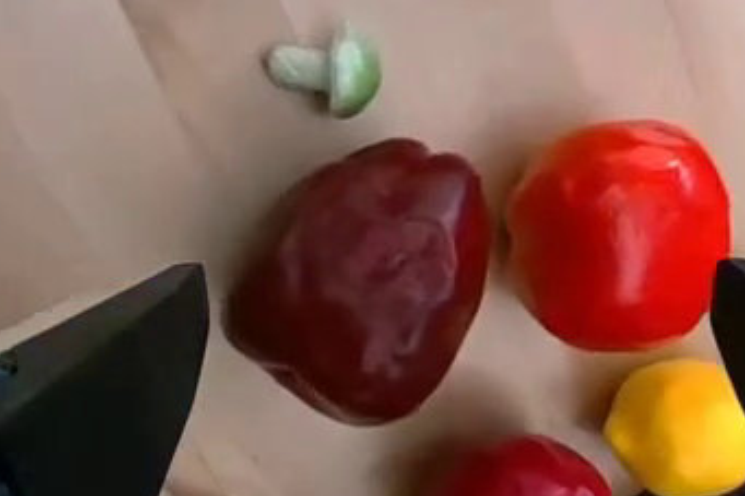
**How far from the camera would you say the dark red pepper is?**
Close to 191 millimetres.

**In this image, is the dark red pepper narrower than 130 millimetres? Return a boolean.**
True

